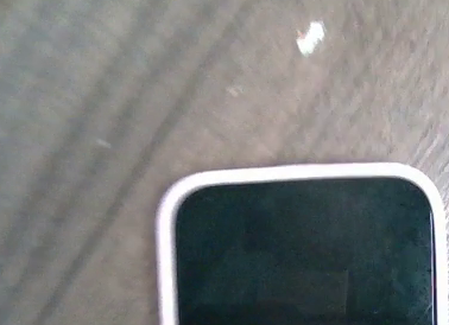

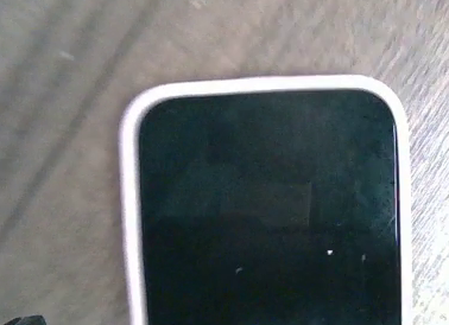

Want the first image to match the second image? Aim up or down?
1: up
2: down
2
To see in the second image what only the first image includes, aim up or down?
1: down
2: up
2
